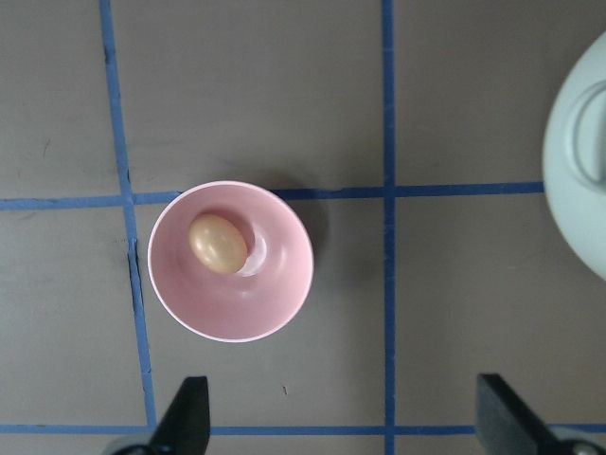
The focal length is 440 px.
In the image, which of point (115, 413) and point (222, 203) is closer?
point (222, 203)

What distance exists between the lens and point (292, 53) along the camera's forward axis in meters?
0.382

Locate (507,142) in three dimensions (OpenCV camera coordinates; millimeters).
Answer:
(176, -74, 386)

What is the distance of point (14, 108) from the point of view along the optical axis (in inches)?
15.78

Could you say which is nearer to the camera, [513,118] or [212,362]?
[513,118]

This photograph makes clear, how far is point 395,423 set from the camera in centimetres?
43.9

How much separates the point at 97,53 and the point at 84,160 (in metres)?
0.096

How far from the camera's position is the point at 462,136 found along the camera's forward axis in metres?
0.387

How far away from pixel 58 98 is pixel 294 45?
220 mm

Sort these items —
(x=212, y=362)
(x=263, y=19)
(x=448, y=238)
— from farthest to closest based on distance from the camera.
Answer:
(x=212, y=362)
(x=448, y=238)
(x=263, y=19)

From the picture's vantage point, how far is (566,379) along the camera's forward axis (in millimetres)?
422

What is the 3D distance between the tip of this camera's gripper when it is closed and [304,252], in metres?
0.214

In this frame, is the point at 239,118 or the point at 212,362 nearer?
the point at 239,118

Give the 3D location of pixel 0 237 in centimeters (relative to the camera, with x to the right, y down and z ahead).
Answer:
(-29.7, 1.0, 42.3)

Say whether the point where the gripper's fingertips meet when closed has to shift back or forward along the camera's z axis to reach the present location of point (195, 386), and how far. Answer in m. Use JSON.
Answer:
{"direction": "back", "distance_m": 0.024}

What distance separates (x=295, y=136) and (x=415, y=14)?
0.144 m

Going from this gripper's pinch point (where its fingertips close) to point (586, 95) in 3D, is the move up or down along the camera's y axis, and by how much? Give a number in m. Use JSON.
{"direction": "up", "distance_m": 0.142}

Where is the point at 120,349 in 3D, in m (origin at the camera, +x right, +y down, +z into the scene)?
(-0.187, 0.123, 0.438)

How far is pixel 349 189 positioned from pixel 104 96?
237 mm

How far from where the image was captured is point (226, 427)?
449mm

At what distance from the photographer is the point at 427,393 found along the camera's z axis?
431mm

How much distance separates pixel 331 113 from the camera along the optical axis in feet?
1.277

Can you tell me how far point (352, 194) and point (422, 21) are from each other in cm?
15.9

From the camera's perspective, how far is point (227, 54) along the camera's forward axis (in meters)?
0.384

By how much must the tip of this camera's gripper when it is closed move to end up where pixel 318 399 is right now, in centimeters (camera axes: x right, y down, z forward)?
(0.0, 11.4, 27.8)

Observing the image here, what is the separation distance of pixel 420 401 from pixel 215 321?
22.1 centimetres

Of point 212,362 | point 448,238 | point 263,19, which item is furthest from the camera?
point 212,362
